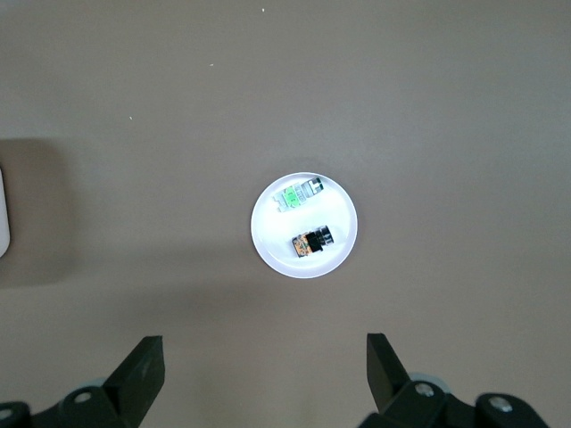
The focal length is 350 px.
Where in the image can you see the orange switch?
(310, 240)

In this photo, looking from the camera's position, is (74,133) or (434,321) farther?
(434,321)

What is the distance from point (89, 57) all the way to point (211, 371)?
0.593 metres

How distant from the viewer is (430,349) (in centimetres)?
63.8

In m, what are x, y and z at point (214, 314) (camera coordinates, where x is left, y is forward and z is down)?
(0.132, 0.623, 0.179)

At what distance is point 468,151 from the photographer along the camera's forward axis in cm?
61.3

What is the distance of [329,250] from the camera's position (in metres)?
0.617

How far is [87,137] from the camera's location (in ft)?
1.951

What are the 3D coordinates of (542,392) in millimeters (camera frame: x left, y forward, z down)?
(-482, 649, 336)

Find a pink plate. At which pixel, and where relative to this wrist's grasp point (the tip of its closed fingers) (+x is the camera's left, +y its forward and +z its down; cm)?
(342,207), offset (-10.7, 44.8, -7.4)

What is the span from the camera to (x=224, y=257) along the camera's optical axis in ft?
2.021

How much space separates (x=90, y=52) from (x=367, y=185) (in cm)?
53.0

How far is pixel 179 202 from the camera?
0.607m

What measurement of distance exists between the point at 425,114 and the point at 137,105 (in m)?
0.502

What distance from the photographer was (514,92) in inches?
23.89

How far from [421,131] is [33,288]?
2.446 feet

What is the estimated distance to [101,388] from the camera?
4.44 inches
